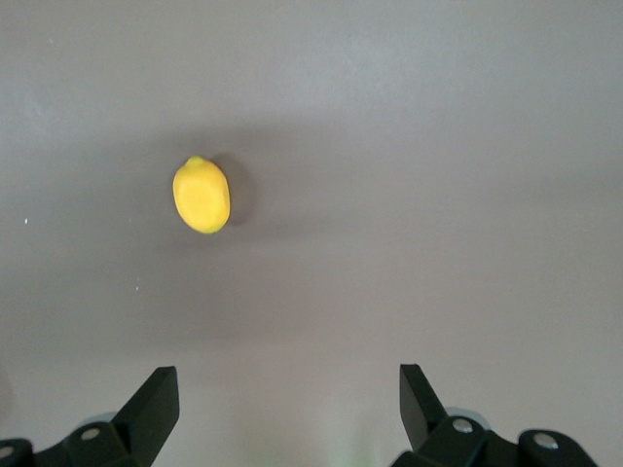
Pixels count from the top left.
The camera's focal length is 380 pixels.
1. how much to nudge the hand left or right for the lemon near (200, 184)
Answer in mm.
left 114 millimeters
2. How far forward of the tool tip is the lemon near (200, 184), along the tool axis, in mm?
270 millimeters
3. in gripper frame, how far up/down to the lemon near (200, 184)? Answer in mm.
up 86 millimeters
